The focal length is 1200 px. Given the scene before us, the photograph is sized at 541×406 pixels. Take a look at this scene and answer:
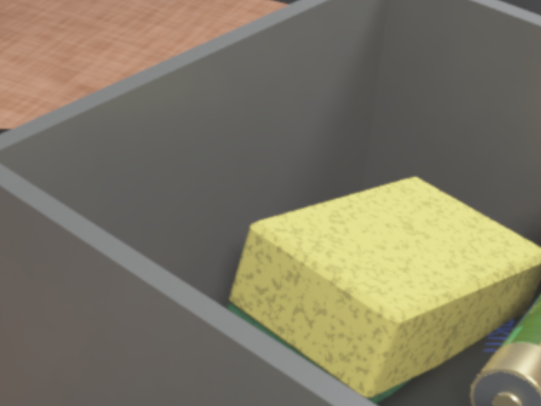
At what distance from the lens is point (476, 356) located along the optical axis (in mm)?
377

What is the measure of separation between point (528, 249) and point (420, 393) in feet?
0.230

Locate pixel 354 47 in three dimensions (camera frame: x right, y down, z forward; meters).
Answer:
(0.031, -0.058, 0.456)

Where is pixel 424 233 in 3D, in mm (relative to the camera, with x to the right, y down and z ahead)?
(49, 10, 388)

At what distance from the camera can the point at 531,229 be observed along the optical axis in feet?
1.498

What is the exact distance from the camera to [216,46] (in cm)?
39.6

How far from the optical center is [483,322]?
38.4 cm

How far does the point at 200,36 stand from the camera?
78.3cm

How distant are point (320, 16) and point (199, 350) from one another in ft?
0.586

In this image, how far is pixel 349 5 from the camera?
441 millimetres

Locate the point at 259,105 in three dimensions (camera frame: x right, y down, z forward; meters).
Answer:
(-0.004, -0.034, 0.425)

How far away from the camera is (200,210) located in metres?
0.425

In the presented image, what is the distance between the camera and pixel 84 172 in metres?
0.369

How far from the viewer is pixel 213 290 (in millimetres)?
454
